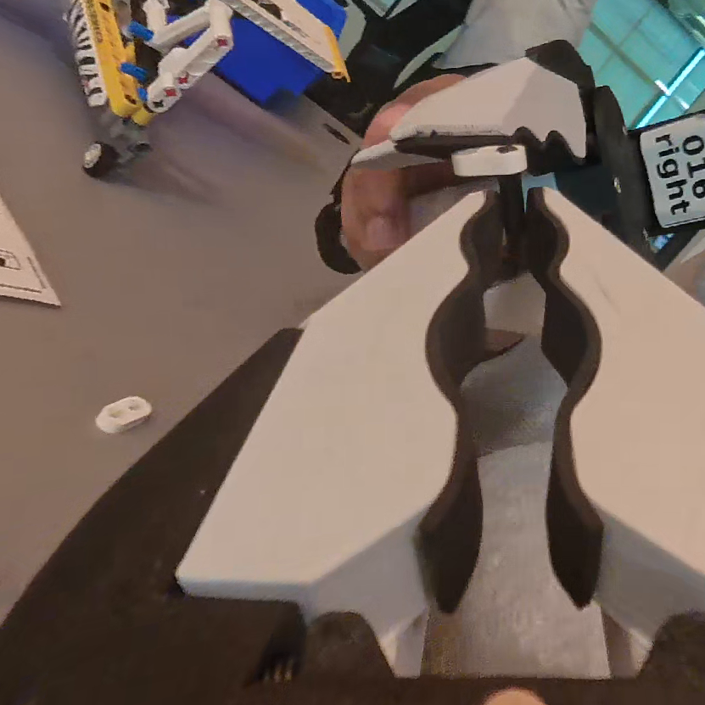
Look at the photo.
additional distance the spot at (418, 206) beyond the spot at (19, 640) (centimetres): 12.7
additional distance the spot at (75, 251) beyond the spot at (518, 226) (centimetres): 13.7
additional distance the spot at (35, 26) beyond the spot at (146, 531) (centimetres): 33.8
the spot at (36, 23) depth (from camera) (centimetres): 42.4
the spot at (418, 206) distance from the spot at (146, 531) (centimetres): 14.1
